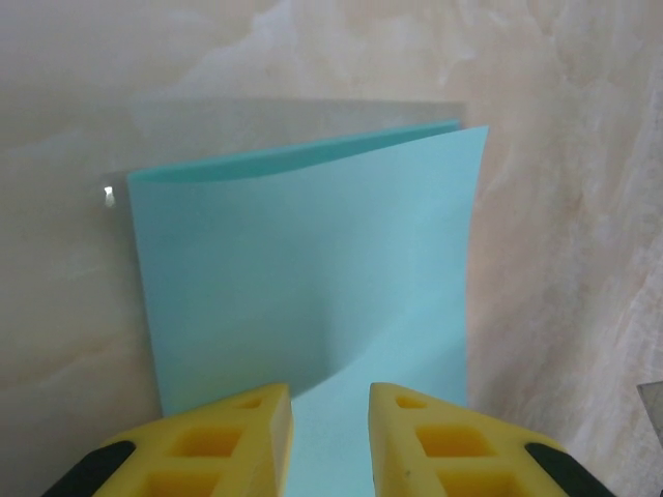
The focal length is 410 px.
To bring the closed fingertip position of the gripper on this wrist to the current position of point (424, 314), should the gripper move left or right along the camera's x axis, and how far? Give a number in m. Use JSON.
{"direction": "right", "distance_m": 0.028}

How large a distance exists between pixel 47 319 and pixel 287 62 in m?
0.06

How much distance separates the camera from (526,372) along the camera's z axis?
16.8 centimetres

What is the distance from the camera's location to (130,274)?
2.68 inches

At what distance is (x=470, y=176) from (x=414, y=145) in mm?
27

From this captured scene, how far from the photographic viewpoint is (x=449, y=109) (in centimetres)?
10.9

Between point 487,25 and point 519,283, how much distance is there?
0.09 m

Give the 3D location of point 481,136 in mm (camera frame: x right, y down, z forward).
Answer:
(46, -34, 120)

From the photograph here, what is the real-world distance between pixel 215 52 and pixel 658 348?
0.36 m

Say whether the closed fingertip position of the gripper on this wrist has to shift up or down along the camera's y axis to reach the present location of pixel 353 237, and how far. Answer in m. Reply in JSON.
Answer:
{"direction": "up", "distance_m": 0.038}

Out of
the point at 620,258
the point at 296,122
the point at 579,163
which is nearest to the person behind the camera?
the point at 296,122

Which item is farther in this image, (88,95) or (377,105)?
(377,105)

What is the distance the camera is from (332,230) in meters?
0.09

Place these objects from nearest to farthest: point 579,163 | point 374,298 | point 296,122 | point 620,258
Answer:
point 296,122
point 374,298
point 579,163
point 620,258

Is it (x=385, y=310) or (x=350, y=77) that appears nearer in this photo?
(x=350, y=77)

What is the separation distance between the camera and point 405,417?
72 millimetres

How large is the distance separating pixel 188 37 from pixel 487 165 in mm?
93

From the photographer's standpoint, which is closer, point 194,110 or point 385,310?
point 194,110

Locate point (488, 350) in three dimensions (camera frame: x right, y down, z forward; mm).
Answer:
(59, 35, 145)

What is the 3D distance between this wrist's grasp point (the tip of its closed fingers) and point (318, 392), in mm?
6

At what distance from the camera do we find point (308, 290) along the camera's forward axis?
0.09m

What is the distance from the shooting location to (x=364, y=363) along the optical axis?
0.353 ft

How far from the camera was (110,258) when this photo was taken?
66mm

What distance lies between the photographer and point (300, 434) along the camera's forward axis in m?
0.10

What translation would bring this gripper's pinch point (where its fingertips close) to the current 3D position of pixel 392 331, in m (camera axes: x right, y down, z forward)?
(0.018, -0.012, 0.019)

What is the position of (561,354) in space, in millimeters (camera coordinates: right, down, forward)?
(110, 48, 187)

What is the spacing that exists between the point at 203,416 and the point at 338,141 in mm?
61
